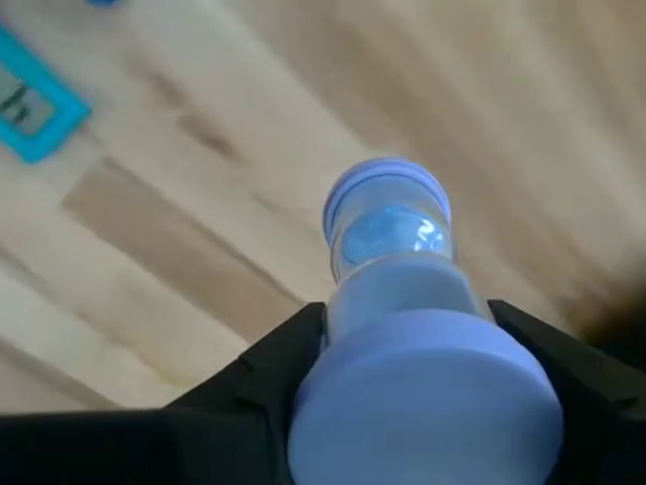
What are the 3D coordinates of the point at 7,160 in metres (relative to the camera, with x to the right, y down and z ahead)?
(-0.153, -0.040, 0.229)

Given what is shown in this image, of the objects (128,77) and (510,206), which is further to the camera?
(510,206)

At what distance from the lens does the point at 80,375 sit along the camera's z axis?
27.9 centimetres

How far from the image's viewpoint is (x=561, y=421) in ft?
0.215

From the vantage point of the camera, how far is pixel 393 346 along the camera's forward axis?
0.064 meters

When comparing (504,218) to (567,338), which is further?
(504,218)

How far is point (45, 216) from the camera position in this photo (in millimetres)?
240

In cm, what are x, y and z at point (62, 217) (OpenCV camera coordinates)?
(-13.4, -1.3, 24.1)

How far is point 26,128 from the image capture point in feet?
0.703

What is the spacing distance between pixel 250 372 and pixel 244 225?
181mm

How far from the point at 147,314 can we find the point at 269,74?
0.501 ft

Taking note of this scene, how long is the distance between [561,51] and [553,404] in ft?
0.703

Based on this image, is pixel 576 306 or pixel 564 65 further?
pixel 576 306

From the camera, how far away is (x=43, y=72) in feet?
0.693

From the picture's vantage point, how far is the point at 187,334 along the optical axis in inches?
10.68

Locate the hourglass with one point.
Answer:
(390,310)

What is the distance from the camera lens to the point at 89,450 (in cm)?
3.8

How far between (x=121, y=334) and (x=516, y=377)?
0.838 feet
